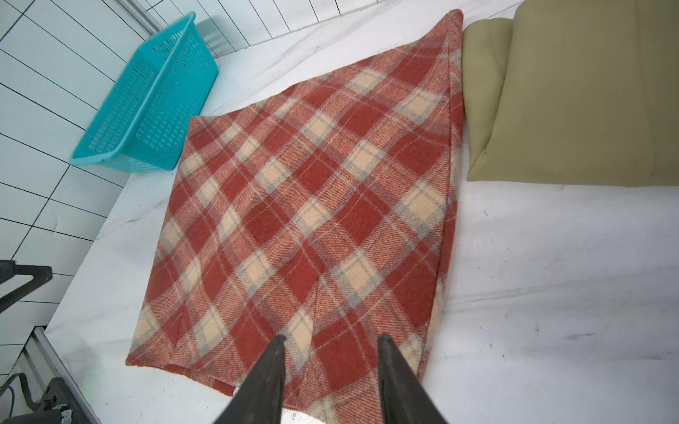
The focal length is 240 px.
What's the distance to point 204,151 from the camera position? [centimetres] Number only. 47.2
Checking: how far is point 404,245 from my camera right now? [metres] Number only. 0.236
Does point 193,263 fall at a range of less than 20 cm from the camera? no
